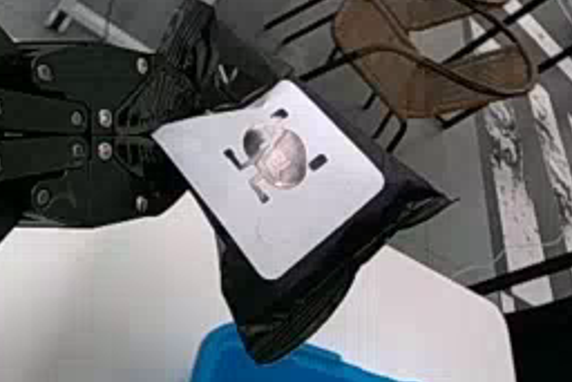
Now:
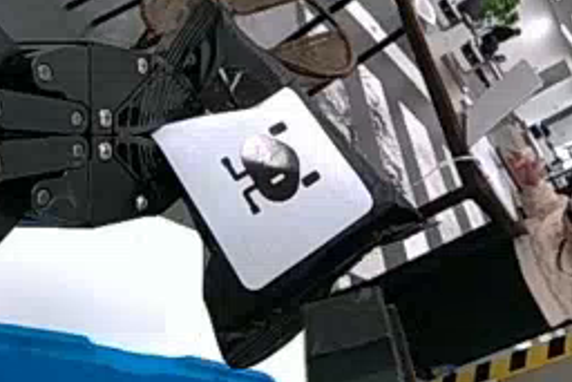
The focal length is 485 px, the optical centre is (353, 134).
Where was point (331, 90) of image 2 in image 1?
[499, 104]
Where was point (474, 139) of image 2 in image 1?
out of view
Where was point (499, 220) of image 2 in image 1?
out of view
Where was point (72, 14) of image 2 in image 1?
[267, 34]
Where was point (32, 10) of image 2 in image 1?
[237, 32]
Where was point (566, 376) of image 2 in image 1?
out of view
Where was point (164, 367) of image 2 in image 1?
out of view
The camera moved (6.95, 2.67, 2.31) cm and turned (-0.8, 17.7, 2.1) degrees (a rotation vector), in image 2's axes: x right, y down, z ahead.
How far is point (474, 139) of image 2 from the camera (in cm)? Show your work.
Same point in image 1: out of view, so can't triangulate
Depth by eye ≈ 123.1 cm
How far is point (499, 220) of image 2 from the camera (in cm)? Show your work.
Same point in image 1: out of view, so can't triangulate
Depth by eye ≈ 132.9 cm
